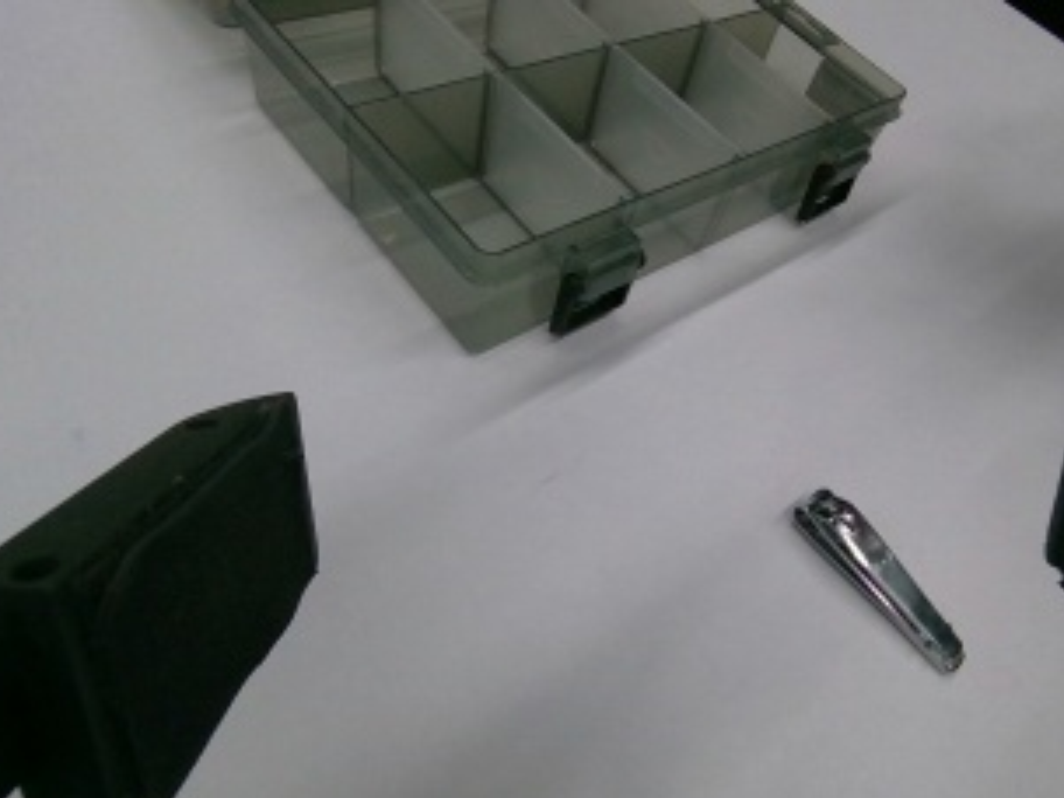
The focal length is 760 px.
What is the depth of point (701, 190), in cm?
22.9
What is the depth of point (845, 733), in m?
0.183
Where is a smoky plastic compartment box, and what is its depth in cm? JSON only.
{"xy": [547, 141], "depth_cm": 22.3}
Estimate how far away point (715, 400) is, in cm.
23.2
